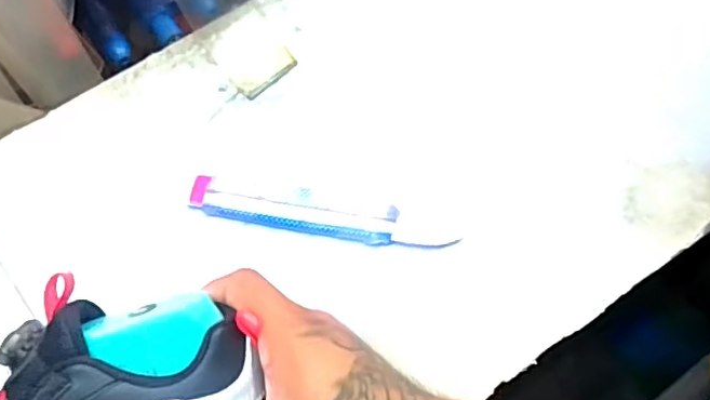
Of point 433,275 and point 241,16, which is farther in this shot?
point 241,16

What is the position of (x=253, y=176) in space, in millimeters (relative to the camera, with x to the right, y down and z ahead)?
(-63, -14, 392)

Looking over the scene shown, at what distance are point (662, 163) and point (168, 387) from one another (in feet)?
1.075

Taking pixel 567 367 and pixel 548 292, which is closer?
pixel 548 292

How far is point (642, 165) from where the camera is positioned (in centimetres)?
41.1

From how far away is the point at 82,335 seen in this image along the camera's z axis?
0.901 feet

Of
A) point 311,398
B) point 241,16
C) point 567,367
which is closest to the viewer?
point 311,398

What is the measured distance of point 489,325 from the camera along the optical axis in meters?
0.389

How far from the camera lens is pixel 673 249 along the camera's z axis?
39.9cm

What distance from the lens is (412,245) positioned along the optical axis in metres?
0.391

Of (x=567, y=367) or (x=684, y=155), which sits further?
(x=567, y=367)

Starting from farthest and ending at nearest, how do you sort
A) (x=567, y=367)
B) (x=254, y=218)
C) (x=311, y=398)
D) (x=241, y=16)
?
(x=567, y=367) > (x=241, y=16) > (x=254, y=218) > (x=311, y=398)

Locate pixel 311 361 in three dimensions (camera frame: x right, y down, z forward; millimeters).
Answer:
(-19, 72, 281)

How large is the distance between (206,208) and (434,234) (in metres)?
0.141

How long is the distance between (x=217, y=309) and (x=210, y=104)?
16.6cm

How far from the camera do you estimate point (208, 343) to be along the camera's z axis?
0.284m

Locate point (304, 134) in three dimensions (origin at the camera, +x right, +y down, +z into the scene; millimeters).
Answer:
(-33, -42, 410)

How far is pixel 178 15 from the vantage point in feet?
1.563

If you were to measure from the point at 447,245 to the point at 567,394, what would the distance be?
19.4 centimetres

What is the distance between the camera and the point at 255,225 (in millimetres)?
390

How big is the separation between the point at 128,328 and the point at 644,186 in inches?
12.55

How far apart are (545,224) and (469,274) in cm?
5.8

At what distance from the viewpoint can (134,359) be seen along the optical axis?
281 mm
